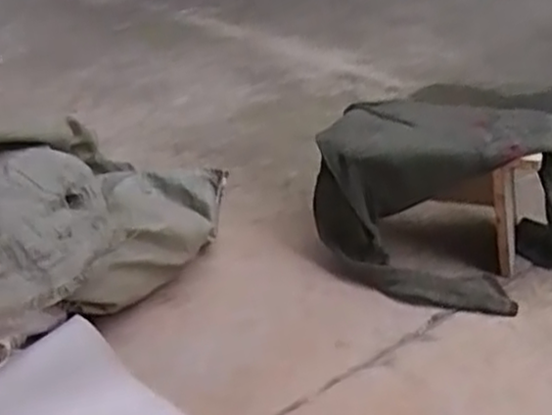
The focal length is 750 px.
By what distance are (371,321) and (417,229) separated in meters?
0.29

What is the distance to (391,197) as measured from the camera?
1.26 meters

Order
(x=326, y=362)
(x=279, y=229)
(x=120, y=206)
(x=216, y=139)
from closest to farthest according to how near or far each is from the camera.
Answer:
(x=326, y=362), (x=120, y=206), (x=279, y=229), (x=216, y=139)

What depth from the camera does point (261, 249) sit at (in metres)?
1.45

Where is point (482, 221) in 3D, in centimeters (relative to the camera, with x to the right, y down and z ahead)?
(38.2, 2.7, 143.5)

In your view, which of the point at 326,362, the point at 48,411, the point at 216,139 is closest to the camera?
the point at 48,411

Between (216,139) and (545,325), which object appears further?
(216,139)

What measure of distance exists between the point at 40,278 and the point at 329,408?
461 millimetres

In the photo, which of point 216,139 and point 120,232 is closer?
point 120,232

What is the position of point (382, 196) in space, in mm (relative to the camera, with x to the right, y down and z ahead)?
(175, -18, 1262)

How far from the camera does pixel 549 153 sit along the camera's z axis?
3.994 ft

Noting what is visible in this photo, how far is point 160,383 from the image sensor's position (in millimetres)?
1124

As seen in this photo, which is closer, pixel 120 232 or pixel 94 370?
pixel 94 370

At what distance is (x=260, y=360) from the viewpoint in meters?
1.15

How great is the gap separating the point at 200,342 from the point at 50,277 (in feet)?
0.86

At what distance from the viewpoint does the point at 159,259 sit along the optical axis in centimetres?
124.4

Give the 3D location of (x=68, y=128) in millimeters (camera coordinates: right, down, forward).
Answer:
(-384, -146, 1358)

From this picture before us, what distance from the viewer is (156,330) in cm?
123.2

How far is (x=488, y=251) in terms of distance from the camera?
140.6 centimetres

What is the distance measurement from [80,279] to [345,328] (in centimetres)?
42.5

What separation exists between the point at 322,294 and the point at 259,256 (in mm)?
168

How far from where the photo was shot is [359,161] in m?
1.25

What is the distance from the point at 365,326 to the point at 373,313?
37 millimetres
